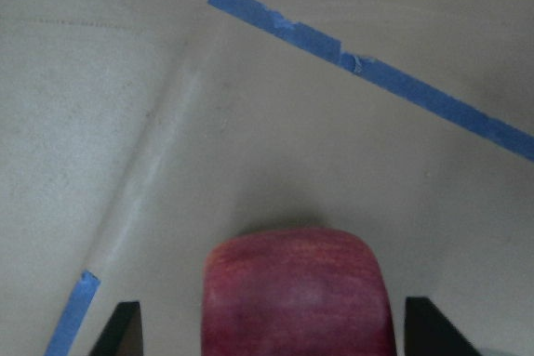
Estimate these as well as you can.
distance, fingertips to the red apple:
2.7 centimeters
